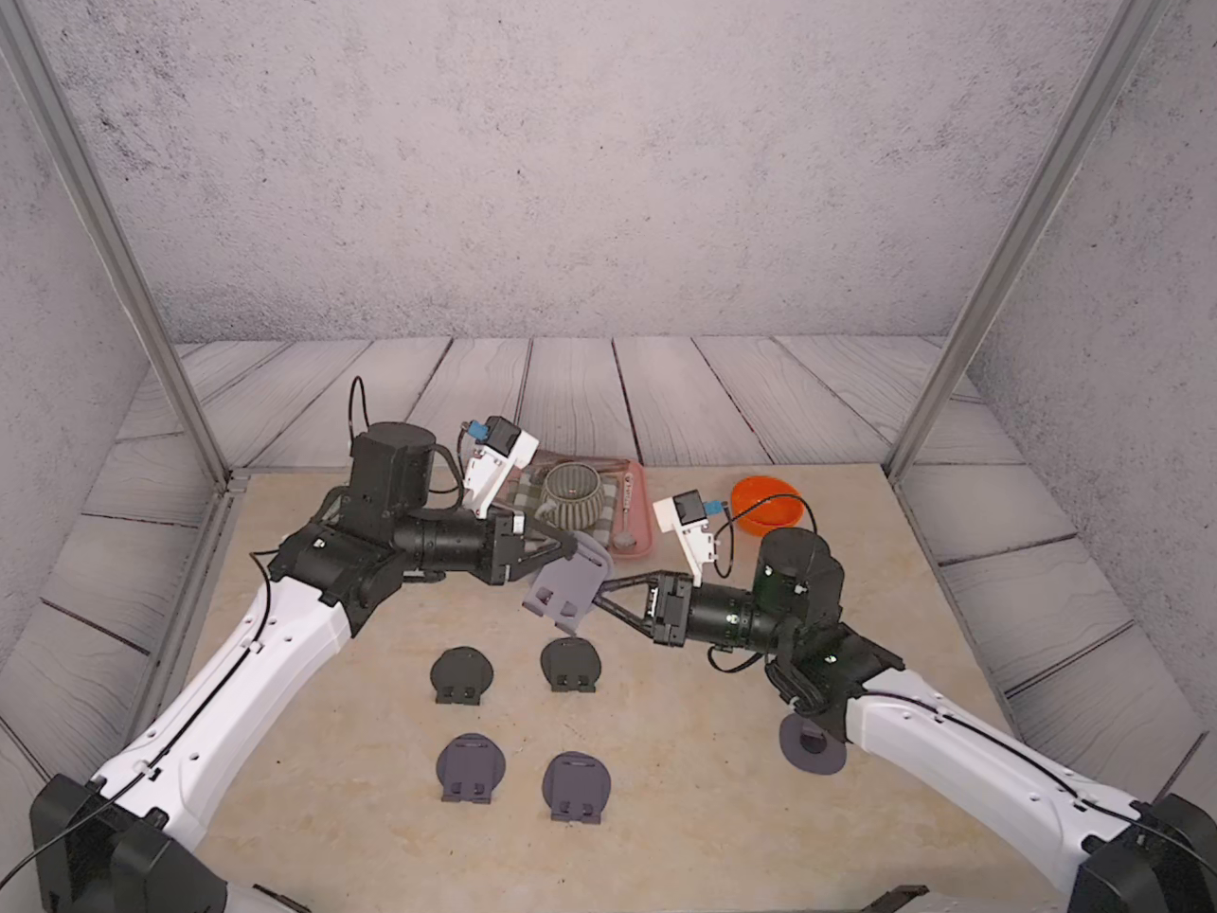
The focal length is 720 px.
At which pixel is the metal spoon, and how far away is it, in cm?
(622, 542), 110.9 cm
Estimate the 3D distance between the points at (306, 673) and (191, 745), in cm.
9.3
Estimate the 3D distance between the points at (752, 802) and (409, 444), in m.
0.63
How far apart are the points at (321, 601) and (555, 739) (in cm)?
50.7
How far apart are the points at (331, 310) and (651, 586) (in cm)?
65.3
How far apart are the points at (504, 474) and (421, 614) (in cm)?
47.1
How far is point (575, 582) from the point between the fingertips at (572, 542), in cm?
4.2
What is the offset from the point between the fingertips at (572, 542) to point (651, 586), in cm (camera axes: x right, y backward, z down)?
7.5, 0.5, 4.3
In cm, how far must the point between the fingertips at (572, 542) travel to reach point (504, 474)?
10.4
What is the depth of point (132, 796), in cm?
41.8
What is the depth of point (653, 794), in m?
0.88
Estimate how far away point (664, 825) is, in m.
0.85
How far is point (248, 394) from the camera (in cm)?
115.7
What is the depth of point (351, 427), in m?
0.56
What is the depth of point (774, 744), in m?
0.92
